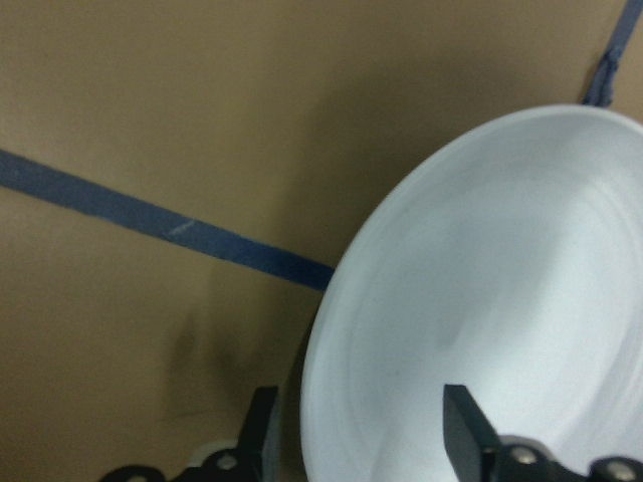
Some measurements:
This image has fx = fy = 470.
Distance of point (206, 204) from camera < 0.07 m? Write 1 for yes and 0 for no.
0
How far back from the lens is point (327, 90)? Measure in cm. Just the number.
16.3
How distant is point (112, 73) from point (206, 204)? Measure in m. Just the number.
0.048
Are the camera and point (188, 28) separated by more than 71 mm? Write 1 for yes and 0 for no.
1
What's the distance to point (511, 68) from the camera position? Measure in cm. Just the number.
18.7
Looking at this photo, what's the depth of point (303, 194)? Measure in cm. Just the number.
16.8
